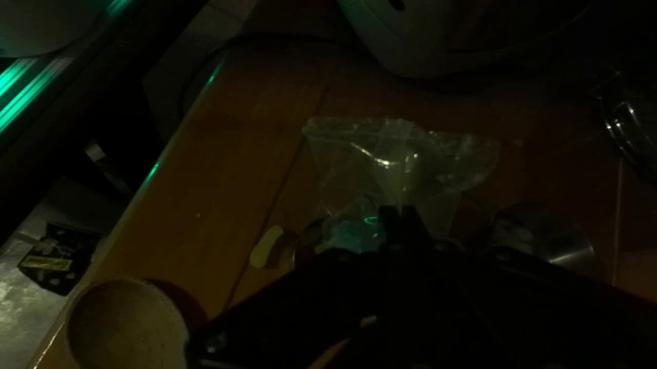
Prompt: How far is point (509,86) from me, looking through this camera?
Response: ~37.8 cm.

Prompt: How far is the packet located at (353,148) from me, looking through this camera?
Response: ~18.3 cm.

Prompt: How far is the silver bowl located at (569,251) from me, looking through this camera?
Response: ~29.5 cm.

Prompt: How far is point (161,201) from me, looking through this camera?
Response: ~25.3 cm.

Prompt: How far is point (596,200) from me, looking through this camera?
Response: ~36.5 cm.

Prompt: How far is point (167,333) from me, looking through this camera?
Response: ~22.1 cm.

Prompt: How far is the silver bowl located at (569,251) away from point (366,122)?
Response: ~21.8 cm.

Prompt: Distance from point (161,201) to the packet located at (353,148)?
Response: ~14.6 cm.

